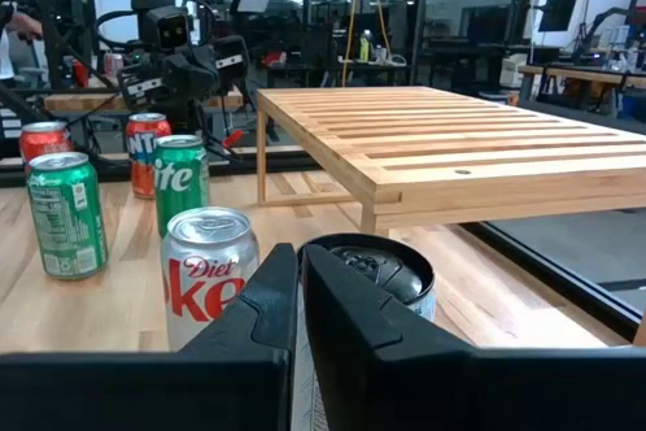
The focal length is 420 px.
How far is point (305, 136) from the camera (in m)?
0.37
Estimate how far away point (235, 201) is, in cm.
68.2
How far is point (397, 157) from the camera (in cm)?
28.9
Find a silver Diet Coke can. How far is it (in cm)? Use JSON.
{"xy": [210, 243], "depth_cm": 25.5}
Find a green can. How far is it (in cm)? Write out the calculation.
Position in the image: (64, 191)
Endpoints: (34, 220), (100, 211)
Size in the image = sqrt((100 - 34)^2 + (220 - 211)^2) = 67 px
True size ≈ 6.3 cm
Depth = focal length * true size / size in the image = 420 * 6.3 / 67 = 39.5 cm
